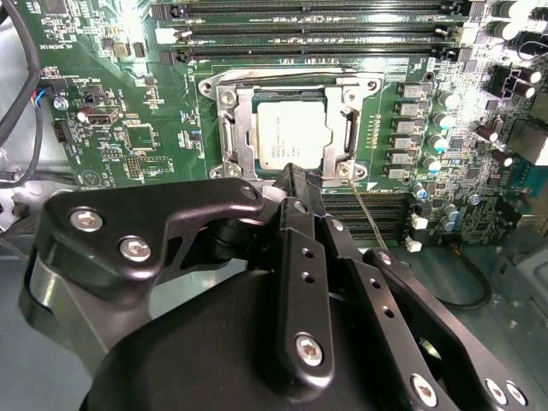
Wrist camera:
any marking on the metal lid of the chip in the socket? Yes, there is faint printed text on its silver surface.
What's the z-distance of the motherboard at (x=129, y=128) from the camera (cm)? about 20.7 cm
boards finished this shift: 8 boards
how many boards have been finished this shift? 8 boards
In the actual world, the surface at (x=80, y=237) is how far from the motherboard at (x=129, y=128) (cm)? about 15.9 cm
Tell me the distance from the viewpoint to the spot at (x=235, y=136). Use cm. about 20.2 cm
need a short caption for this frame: Black gripper over a green motherboard
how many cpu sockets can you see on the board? There is one CPU socket in view.
From the camera, how far is the surface at (x=259, y=76) (cm)? about 18.8 cm
